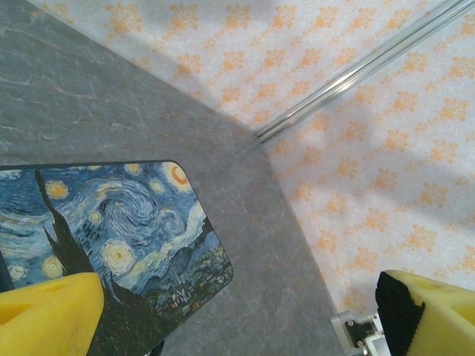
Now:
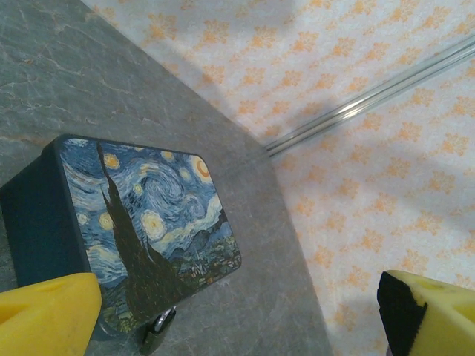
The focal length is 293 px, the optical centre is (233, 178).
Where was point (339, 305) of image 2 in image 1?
[348, 288]
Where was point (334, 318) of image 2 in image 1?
[344, 303]
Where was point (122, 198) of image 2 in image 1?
[74, 232]
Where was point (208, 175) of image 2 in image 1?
[186, 182]
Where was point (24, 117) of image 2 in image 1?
out of view
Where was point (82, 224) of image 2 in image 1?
[16, 279]
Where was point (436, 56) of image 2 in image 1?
[427, 16]
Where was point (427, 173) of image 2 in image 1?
[428, 143]
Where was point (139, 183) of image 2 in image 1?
[97, 209]
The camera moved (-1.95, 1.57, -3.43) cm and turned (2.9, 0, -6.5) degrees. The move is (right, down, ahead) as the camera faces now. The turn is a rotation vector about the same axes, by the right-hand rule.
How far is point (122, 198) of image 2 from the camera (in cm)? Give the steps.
Same point in image 1: (74, 232)
Lens distortion: small
Without the rotation = (74, 232) rotated by (-2.9, 0, 6.5) degrees = (67, 229)
Shift in x = 67 - 122 = -55 px
Pixels from centre = 67 - 233 = -166 px
Depth = (focal length * move right - pixels from centre * move ahead) / shift = (293 * (-1.95) - (-166) * (-3.43)) / (-55) = (-571.35 - 569.38) / (-55) = -1140.73 / (-55) = 20.7 cm
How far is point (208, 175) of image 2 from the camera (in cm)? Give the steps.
Same point in image 1: (186, 182)
Lens distortion: small
Without the rotation = (186, 182) rotated by (-2.9, 0, 6.5) degrees = (185, 191)
Shift in x = 185 - 208 = -23 px
Pixels from centre = 185 - 233 = -48 px
Depth = (focal length * move right - pixels from centre * move ahead) / shift = (293 * (-1.95) - (-48) * (-3.43)) / (-23) = (-571.35 - 164.64) / (-23) = -735.99 / (-23) = 32.0 cm
